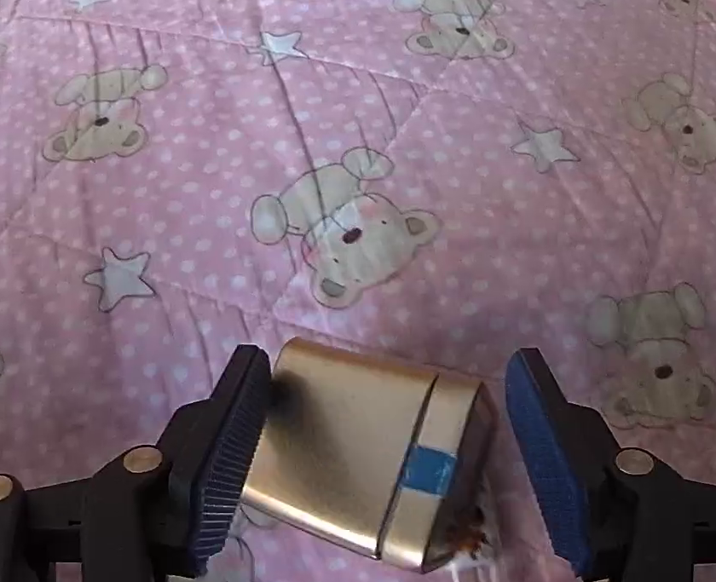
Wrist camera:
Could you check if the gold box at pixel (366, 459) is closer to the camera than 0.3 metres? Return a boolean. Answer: true
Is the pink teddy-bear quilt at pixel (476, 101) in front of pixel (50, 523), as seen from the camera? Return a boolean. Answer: false
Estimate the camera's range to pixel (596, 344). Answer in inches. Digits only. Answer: 6.9
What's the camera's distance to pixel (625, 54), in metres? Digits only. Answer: 0.233
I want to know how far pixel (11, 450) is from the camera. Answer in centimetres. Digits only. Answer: 15.6
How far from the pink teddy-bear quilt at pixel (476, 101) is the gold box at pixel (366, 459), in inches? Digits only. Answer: 6.5
